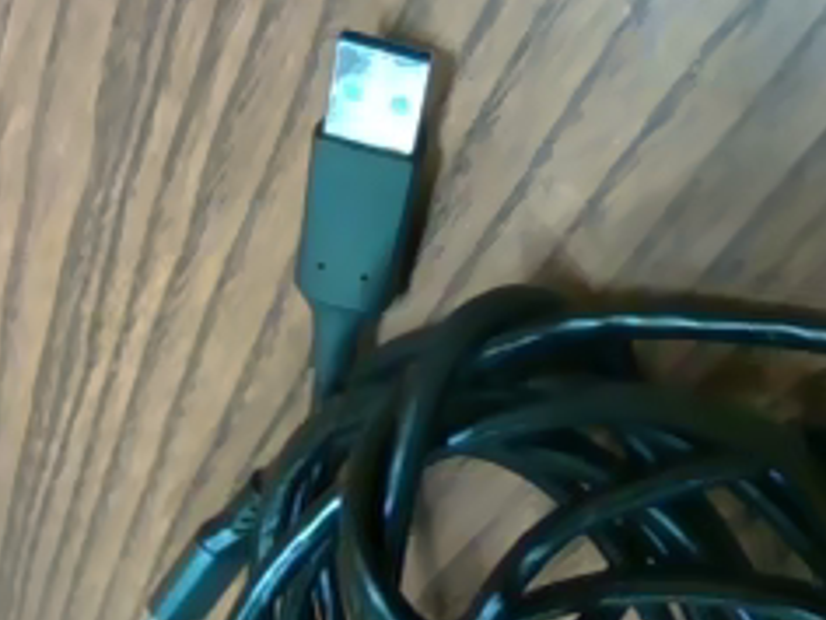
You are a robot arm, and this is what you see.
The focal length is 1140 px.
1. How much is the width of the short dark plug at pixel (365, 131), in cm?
1.4
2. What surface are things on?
A brown wood-grain surface
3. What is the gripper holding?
Nothing; no gripper is visible
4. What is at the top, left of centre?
A USB plug
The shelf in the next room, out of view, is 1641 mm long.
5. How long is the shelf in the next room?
The shelf in the next room is 1641 mm long.
